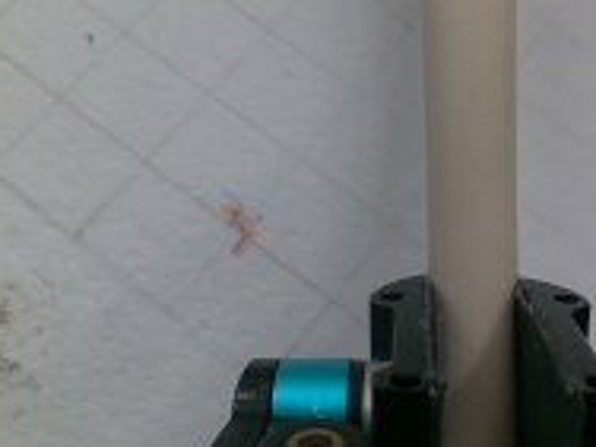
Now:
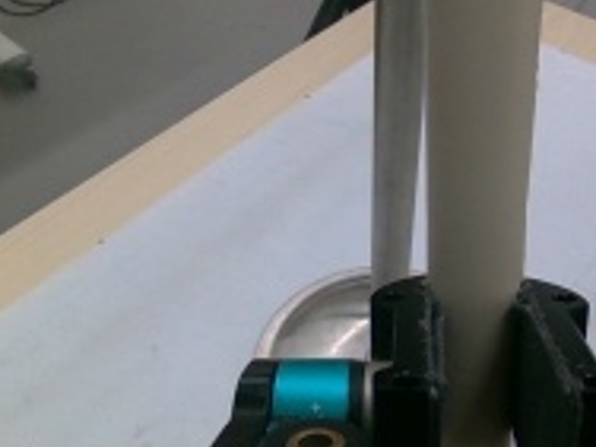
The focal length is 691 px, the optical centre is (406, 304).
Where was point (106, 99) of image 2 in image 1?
out of view
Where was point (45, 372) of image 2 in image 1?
out of view
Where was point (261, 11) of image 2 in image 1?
out of view
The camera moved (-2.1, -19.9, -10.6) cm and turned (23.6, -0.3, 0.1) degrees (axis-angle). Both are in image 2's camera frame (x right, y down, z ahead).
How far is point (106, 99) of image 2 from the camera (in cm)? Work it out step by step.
In image 1: out of view, so can't triangulate
Depth by eye ≈ 155.1 cm
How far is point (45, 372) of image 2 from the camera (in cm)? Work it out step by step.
In image 1: out of view, so can't triangulate
Depth by eye ≈ 38.4 cm
